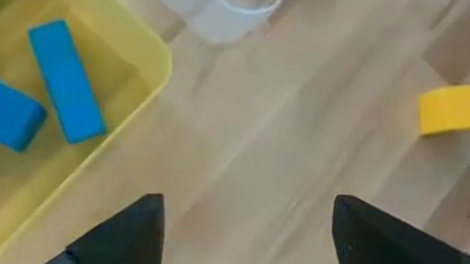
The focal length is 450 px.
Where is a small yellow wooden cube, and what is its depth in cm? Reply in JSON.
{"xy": [451, 105], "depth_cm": 30.6}
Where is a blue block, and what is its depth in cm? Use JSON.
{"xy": [64, 73], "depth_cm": 27.4}
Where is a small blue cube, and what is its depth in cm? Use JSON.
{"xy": [8, 116], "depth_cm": 25.5}
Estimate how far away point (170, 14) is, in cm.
31.0
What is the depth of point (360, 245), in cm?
9.2
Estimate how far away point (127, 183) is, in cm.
29.1
